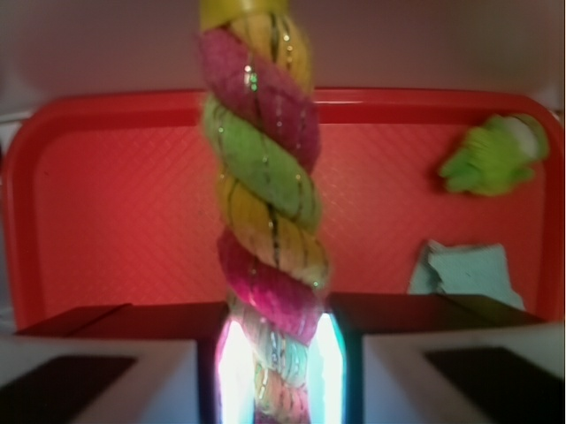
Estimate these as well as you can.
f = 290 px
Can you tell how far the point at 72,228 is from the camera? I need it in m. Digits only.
0.223
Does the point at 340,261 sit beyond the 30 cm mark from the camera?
No.
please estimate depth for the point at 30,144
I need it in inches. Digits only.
8.5
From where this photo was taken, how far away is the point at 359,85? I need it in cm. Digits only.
19.7
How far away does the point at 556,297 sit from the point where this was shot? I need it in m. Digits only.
0.201
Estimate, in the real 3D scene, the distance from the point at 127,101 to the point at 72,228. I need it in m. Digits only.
0.109
